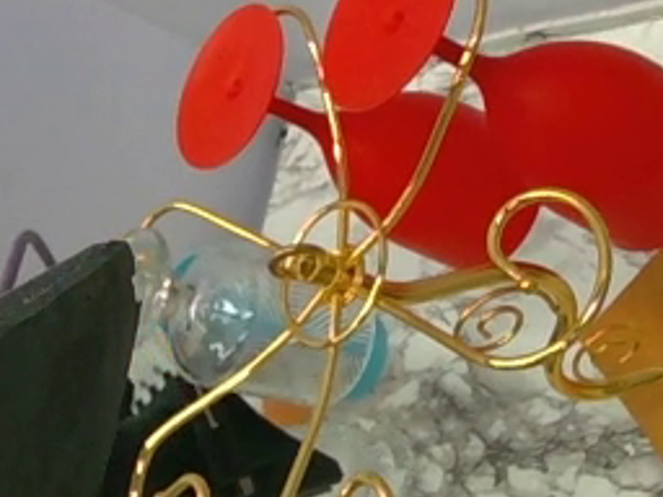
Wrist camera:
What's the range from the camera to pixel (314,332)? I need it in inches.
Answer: Approximately 16.2 in.
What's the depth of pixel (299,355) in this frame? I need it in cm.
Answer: Approximately 46.7 cm.
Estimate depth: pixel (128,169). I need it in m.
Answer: Approximately 1.003 m.
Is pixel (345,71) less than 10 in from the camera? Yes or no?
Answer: No.
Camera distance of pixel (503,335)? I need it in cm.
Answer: Approximately 73.8 cm.
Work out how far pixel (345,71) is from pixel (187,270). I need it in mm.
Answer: Approximately 145 mm.
